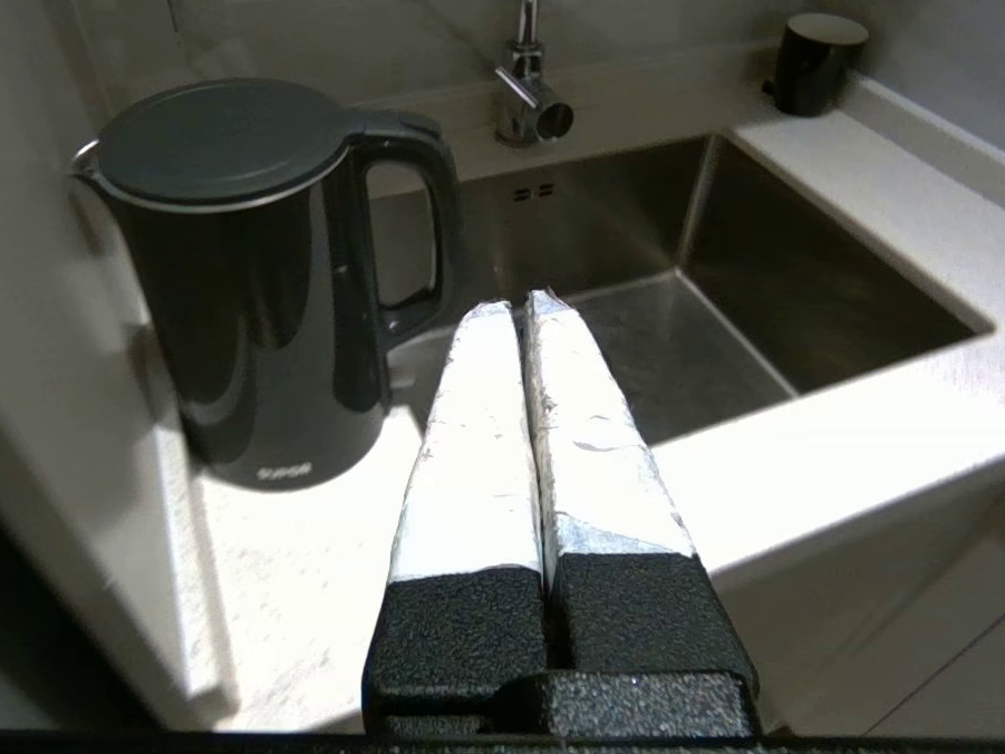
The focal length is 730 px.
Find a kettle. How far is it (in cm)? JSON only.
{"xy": [252, 287], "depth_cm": 38.0}
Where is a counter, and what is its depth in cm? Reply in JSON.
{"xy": [908, 396], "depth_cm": 56.9}
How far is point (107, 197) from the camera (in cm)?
36.0
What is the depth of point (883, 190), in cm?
78.2
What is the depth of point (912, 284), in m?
0.693
